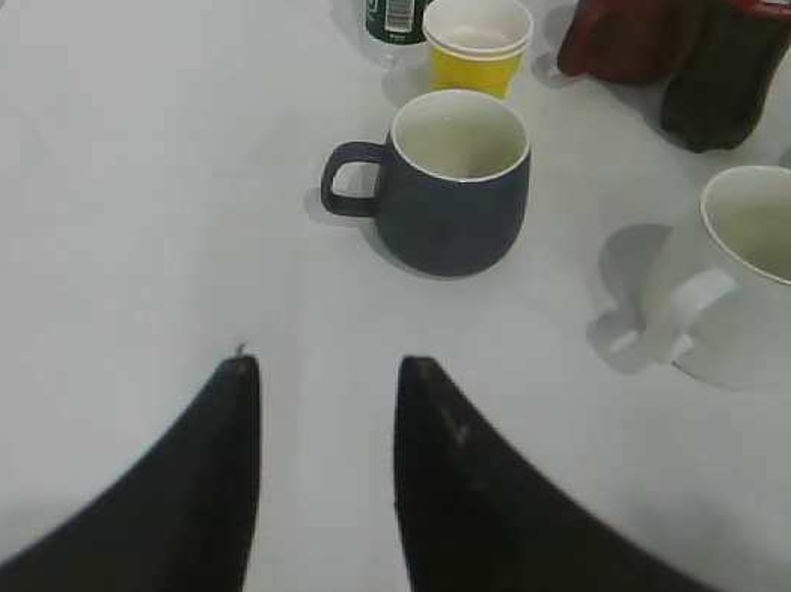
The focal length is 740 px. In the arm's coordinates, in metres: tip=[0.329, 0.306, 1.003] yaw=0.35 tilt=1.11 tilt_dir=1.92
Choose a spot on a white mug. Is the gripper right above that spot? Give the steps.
White mug: pixel (726, 279)
Where the gripper would land: below the picture
Offset right in the picture ~ 0.188 m
Offset up in the picture ~ 0.155 m
Picture right, in the arm's axes = (cos(yaw), sin(yaw)) = (cos(0.35), sin(0.35)) = (0.939, 0.343)
Picture up, in the arm's axes = (-sin(yaw), cos(yaw)) = (-0.343, 0.939)
Move = offset right * picture right + offset up * picture up = 0.188 * (0.939, 0.343) + 0.155 * (-0.343, 0.939) = (0.123, 0.210) m
Goal = tip + move = (0.329, 0.306) + (0.123, 0.210) = (0.452, 0.516) m
Length of the move = sqrt(0.123**2 + 0.210**2) = 0.243 m
Lined up (within 0.02 m)? 0.243 >= 0.02, so no
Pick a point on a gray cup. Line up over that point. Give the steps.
Gray cup: pixel (449, 183)
Where the gripper would land: below the picture
Offset right in the picture ~ 0.072 m
Offset up in the picture ~ 0.221 m
Picture right, in the arm's axes = (cos(yaw), sin(yaw)) = (cos(0.35), sin(0.35)) = (0.939, 0.343)
Picture up, in the arm's axes = (-sin(yaw), cos(yaw)) = (-0.343, 0.939)
Move = offset right * picture right + offset up * picture up = 0.072 * (0.939, 0.343) + 0.221 * (-0.343, 0.939) = (-0.008, 0.232) m
Goal = tip + move = (0.329, 0.306) + (-0.008, 0.232) = (0.321, 0.538) m
Length of the move = sqrt((-0.008)**2 + 0.232**2) = 0.232 m
Already lined up (within 0.02 m)? 0.232 >= 0.02, so no
